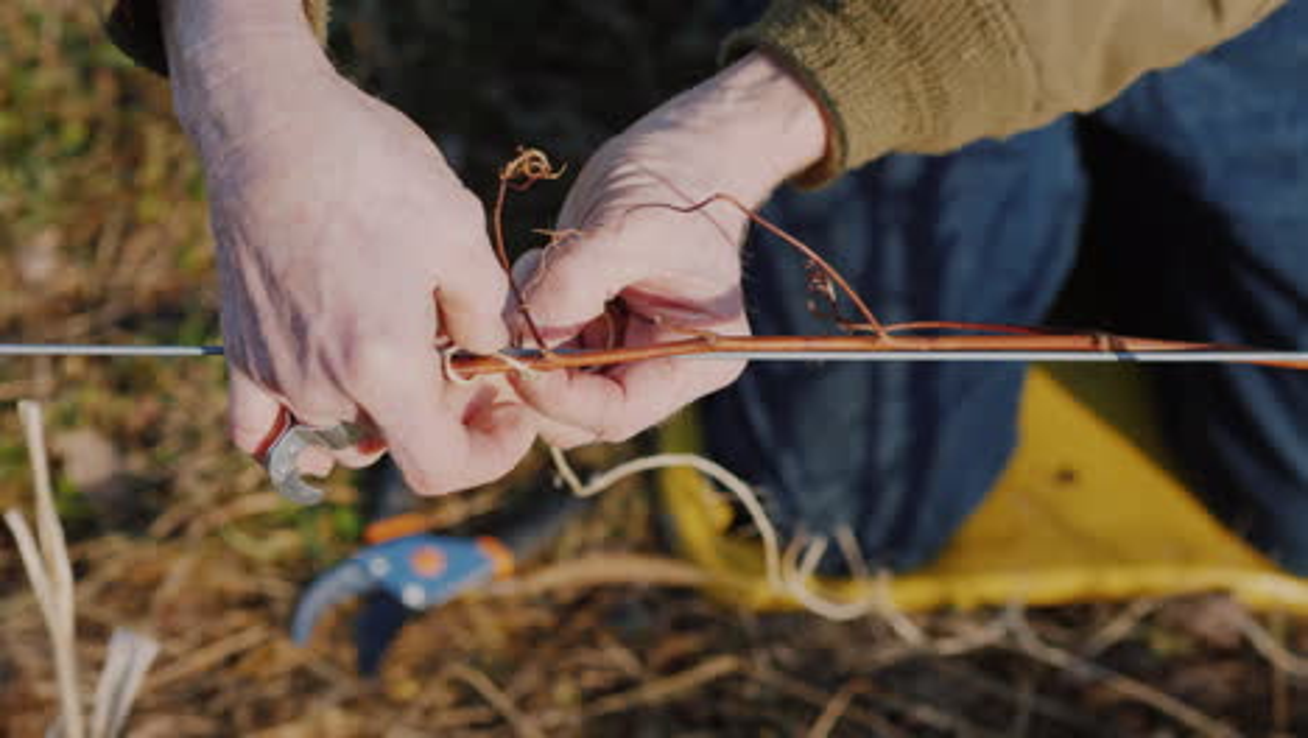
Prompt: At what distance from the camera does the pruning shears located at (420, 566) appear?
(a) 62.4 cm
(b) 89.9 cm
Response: (b)

